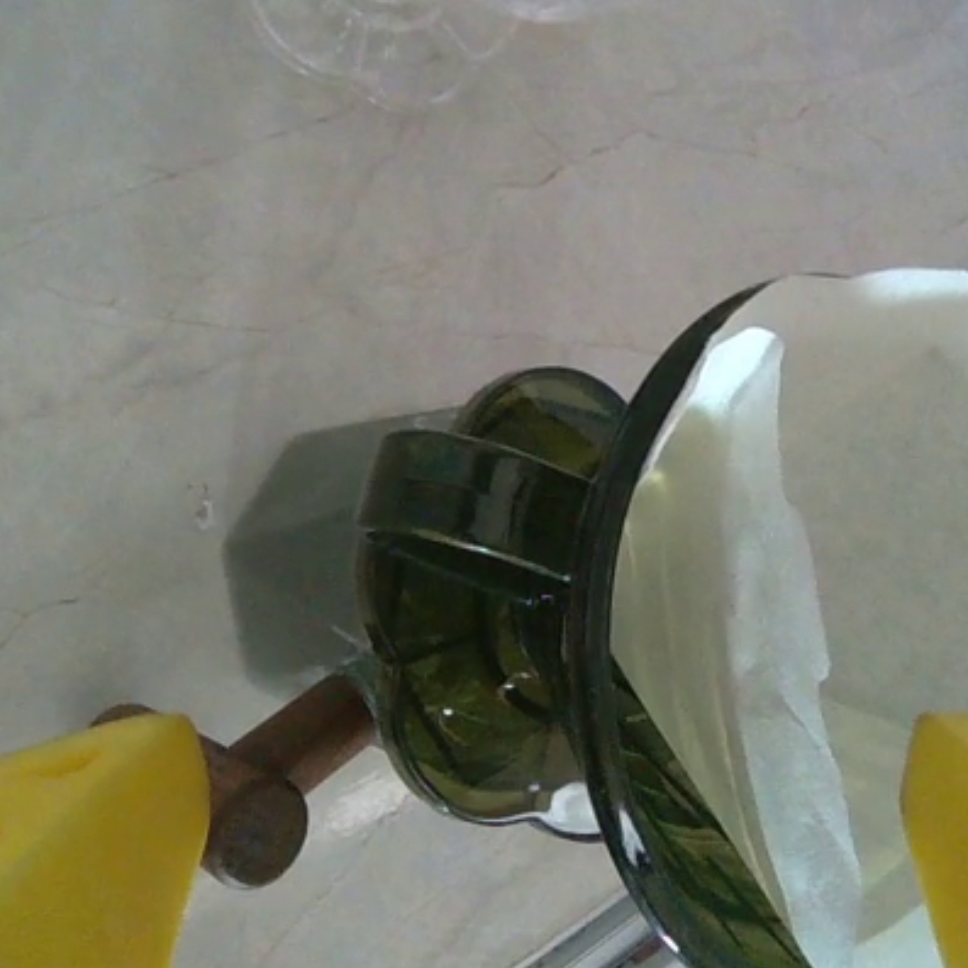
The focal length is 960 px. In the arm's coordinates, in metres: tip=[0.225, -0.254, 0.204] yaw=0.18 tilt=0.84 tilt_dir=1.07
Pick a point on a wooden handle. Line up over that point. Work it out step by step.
Wooden handle: at (264, 776)
Where the gripper would land: (135, 644)
Error right in the picture ≈ 0.004 m
Error up in the picture ≈ -0.017 m
Picture right, in the arm's axes = (cos(yaw), sin(yaw)) = (cos(0.18), sin(0.18)) = (0.984, 0.179)
Picture up, in the arm's axes = (-sin(yaw), cos(yaw)) = (-0.179, 0.984)
Move = error right × picture right + error up × picture up = 0.004 × (0.984, 0.179) + (-0.017) × (-0.179, 0.984) = (0.007, -0.016) m
Goal = tip + move = (0.225, -0.254) + (0.007, -0.016) = (0.232, -0.270) m
Distance to move = √(0.007² + (-0.016)²) = 0.017 m
Lined up before the move (within 0.02 m)? 0.017 < 0.02, so yes
